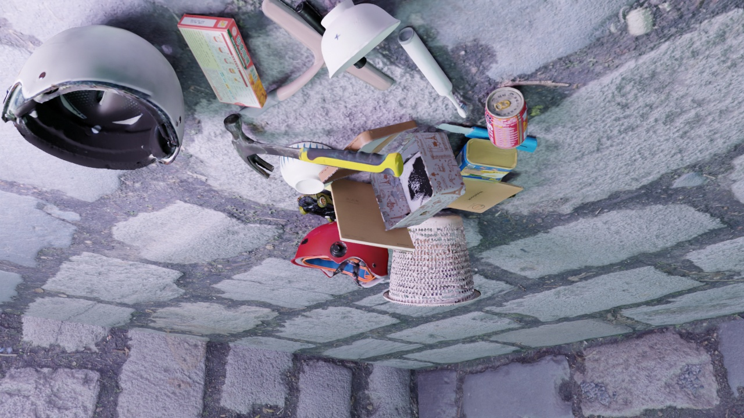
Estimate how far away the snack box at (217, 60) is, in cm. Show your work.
Edge pixels: (202, 15), (254, 107)
Actual span across the view ≈ 15.4 cm
Span in pixels = √((254 − 202)² + (107 − 15)²) = 106 px
Focal length ≈ 530 px
Depth = focal length × actual span / span in pixels = 530 × 15.4 / 106 = 77.0 cm
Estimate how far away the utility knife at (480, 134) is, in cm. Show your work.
Edge pixels: (436, 127), (537, 145)
Actual span across the view ≈ 18.8 cm
Span in pixels = √((537 − 436)² + (145 − 127)²) = 103 px
Depth = focal length × actual span / span in pixels = 530 × 18.8 / 103 = 96.7 cm
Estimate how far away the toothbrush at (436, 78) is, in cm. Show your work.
Edge pixels: (401, 29), (464, 117)
Actual span across the view ≈ 16.8 cm
Span in pixels = √((464 − 401)² + (117 − 29)²) = 108 px
Depth = focal length × actual span / span in pixels = 530 × 16.8 / 108 = 82.4 cm
